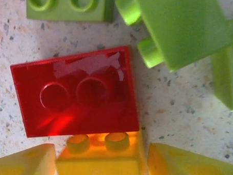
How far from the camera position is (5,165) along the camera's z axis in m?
0.069

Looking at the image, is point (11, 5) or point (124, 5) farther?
point (11, 5)

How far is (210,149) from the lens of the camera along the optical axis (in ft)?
0.325

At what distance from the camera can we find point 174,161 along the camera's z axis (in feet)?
0.243

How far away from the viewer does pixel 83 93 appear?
7.8 centimetres

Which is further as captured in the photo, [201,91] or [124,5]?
[201,91]

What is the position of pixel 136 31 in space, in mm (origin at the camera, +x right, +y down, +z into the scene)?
(9, -25, 90)

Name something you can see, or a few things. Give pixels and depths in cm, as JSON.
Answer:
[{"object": "yellow-orange lego", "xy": [100, 172], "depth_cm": 7.3}, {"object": "red brick", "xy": [78, 92], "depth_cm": 7.7}]

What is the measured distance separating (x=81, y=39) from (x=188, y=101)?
0.187ft

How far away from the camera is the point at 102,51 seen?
0.072 meters

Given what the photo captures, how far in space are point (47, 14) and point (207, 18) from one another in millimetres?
54

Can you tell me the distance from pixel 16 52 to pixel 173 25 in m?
0.081

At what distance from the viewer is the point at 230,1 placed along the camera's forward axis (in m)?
0.082

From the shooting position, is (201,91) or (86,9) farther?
(201,91)

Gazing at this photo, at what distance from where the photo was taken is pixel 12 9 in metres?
0.095

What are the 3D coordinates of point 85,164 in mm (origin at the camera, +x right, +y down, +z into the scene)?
(-11, 28, 73)

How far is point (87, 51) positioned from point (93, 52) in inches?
0.91

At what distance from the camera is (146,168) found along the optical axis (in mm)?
95
